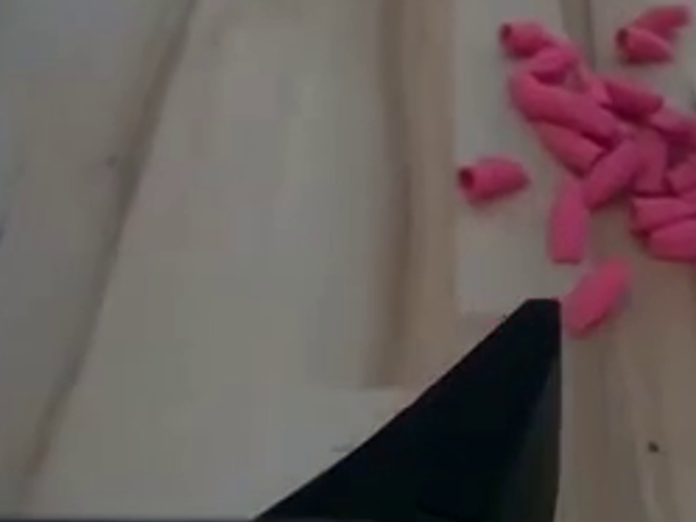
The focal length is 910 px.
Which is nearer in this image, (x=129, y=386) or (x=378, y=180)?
(x=129, y=386)

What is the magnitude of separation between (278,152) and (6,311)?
0.088 metres

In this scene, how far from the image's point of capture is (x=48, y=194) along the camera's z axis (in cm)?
28.3

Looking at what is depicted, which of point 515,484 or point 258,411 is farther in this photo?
point 258,411

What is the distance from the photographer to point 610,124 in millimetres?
292

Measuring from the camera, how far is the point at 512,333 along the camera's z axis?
0.094 meters

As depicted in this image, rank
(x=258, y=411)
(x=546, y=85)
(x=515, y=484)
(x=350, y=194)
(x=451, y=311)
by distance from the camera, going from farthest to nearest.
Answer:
(x=546, y=85)
(x=350, y=194)
(x=451, y=311)
(x=258, y=411)
(x=515, y=484)

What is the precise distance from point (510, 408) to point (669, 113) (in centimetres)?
25.2

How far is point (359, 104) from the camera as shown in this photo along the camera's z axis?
312mm

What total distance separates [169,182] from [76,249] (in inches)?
1.28

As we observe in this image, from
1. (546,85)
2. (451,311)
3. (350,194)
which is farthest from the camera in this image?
(546,85)

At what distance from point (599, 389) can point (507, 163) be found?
82mm

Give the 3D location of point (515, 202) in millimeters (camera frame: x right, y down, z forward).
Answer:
(53, -18, 284)

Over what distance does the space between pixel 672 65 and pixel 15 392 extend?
24.5 cm

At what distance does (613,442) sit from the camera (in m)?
0.231

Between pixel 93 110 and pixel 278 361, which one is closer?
pixel 278 361

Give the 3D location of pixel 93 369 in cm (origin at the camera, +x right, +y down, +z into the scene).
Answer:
(-6.0, 2.6, 24.6)

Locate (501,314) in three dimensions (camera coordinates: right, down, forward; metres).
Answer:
(0.044, 0.015, 0.257)

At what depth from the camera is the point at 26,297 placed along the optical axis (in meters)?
0.260

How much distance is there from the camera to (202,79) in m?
0.317

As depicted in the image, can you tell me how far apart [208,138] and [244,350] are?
8.1 centimetres

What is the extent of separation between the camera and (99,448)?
0.232 meters

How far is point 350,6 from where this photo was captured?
1.140 ft
